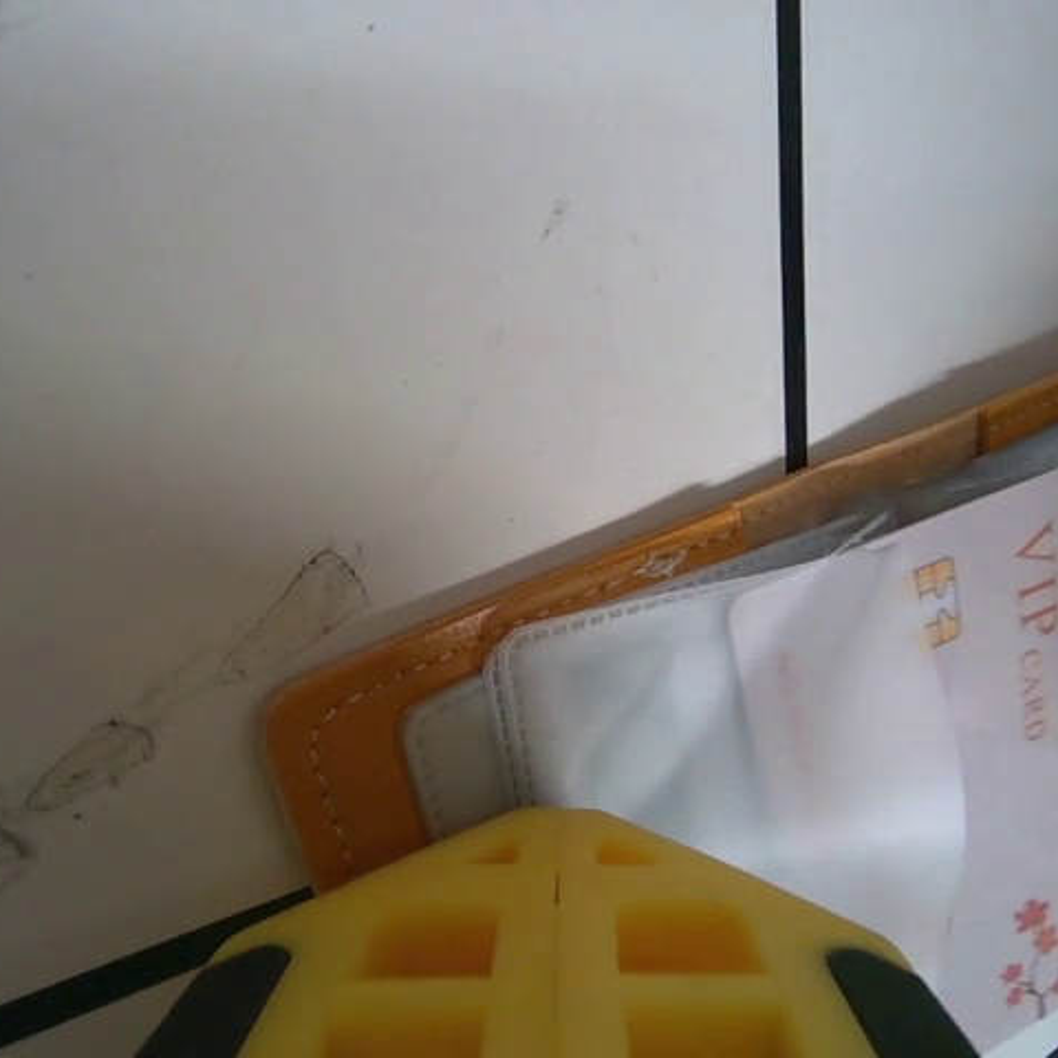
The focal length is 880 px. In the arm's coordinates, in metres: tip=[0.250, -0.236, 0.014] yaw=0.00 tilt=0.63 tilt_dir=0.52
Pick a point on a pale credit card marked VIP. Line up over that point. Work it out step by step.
Pale credit card marked VIP: pixel (1023, 662)
Where the gripper would land: (530, 829)
Offset right in the image: about 0.068 m
Offset up in the image: about 0.013 m
Image right, in the arm's axes = (cos(yaw), sin(yaw)) = (cos(0.00), sin(0.00)) = (1.000, 0.000)
Image up, in the arm's axes = (-sin(yaw), cos(yaw)) = (0.000, 1.000)
Move = offset right * image right + offset up * image up = 0.068 * (1.000, 0.000) + 0.013 * (0.000, 1.000) = (0.068, 0.013) m
Target = tip + move = (0.250, -0.236) + (0.068, 0.013) = (0.318, -0.223) m
Distance to move = sqrt(0.068^2 + 0.013^2) = 0.069 m
Already lined up (within 0.02 m)? 0.069 >= 0.02, so no
